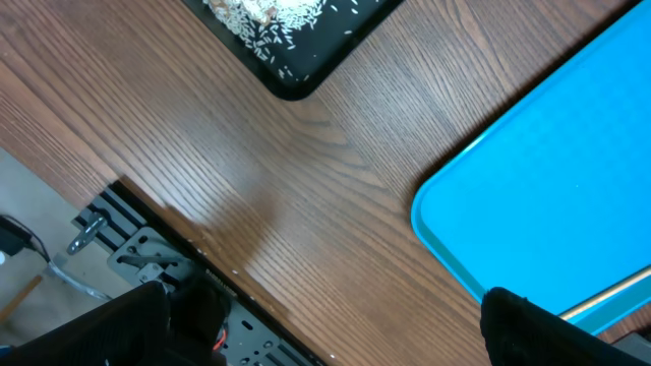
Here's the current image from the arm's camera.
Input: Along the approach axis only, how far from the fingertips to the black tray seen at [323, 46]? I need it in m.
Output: 0.256 m.
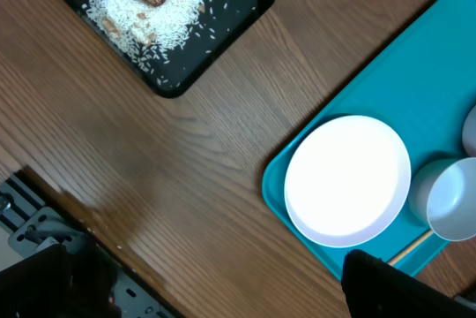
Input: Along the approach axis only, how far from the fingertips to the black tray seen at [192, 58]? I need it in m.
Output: 0.298 m.
